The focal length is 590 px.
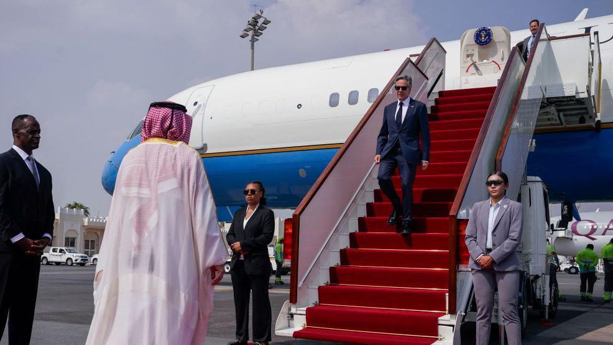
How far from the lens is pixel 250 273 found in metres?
5.86

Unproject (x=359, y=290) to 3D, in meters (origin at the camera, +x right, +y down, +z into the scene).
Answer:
(0.52, 1.16, 5.79)

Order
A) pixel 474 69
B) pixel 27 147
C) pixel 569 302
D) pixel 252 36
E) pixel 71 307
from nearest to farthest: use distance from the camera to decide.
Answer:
pixel 27 147
pixel 71 307
pixel 474 69
pixel 569 302
pixel 252 36

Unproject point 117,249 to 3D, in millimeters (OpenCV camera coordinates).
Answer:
(-976, 397, 3029)

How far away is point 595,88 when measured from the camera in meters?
9.62

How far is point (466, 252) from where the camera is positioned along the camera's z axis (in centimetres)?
524

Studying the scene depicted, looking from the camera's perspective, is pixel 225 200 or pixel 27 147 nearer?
pixel 27 147

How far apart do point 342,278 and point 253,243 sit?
1.07 meters

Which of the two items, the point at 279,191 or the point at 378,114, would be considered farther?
the point at 279,191

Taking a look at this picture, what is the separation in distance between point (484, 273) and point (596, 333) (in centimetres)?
347

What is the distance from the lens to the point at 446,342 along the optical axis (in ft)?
16.3

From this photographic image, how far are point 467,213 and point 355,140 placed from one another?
206 centimetres

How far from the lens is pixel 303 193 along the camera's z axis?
504 inches

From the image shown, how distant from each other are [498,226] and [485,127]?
161 centimetres

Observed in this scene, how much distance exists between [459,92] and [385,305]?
17.7 feet

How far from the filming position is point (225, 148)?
13203mm

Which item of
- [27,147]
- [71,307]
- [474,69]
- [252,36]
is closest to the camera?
[27,147]

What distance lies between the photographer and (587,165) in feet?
33.3

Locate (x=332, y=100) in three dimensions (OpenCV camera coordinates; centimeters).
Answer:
(54, -146, 1191)

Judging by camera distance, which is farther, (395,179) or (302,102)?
(302,102)

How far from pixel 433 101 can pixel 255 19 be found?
1926 cm

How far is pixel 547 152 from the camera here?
10.3 meters

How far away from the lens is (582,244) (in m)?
41.7
